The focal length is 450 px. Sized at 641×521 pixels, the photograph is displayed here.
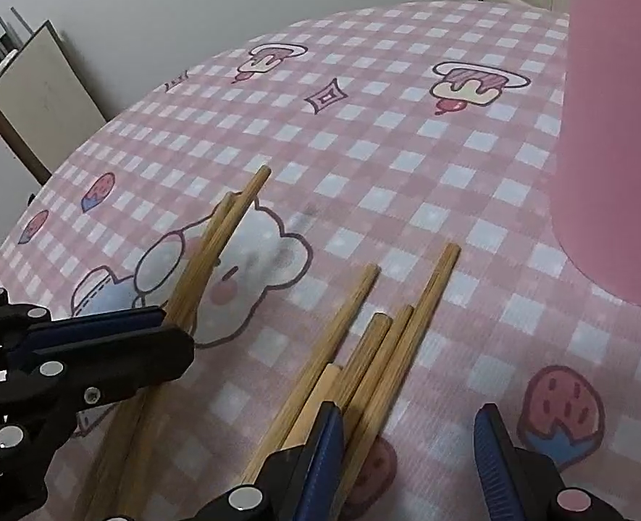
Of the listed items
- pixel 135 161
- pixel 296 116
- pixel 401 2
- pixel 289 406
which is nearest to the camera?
pixel 289 406

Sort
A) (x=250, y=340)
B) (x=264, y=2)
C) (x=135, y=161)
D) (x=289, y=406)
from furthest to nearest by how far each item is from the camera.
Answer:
(x=264, y=2) → (x=135, y=161) → (x=250, y=340) → (x=289, y=406)

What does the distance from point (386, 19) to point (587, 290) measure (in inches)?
9.53

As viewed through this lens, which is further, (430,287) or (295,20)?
(295,20)

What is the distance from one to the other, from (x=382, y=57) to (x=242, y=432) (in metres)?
0.22

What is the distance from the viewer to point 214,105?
27.0 centimetres

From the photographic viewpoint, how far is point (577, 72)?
0.10 metres

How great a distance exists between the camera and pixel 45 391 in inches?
3.58

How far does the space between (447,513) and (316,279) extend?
0.09 meters

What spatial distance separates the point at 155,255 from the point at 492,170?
15.3 cm

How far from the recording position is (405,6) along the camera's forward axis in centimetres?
29.2

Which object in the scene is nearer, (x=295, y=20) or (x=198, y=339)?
(x=198, y=339)

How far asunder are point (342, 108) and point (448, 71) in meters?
0.06

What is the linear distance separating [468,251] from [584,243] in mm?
41

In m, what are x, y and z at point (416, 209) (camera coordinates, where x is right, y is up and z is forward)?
(0.036, 0.020, 0.169)

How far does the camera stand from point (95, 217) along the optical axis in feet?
0.79

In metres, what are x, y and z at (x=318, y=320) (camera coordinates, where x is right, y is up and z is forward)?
(-0.001, -0.020, 0.153)

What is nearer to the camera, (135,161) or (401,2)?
(135,161)

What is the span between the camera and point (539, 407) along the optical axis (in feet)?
0.37

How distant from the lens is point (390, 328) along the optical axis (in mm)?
141

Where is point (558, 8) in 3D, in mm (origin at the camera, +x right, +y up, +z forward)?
(263, 312, 421)

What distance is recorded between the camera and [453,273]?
147 mm

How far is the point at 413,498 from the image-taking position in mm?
109
